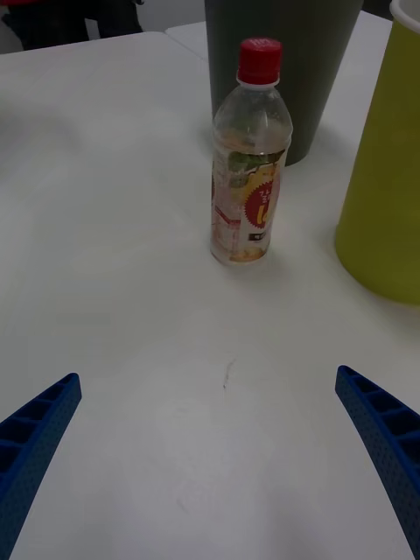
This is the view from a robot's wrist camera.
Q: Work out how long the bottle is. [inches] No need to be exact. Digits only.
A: 8
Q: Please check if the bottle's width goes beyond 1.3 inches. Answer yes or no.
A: Yes
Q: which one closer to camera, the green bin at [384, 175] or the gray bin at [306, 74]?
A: green bin
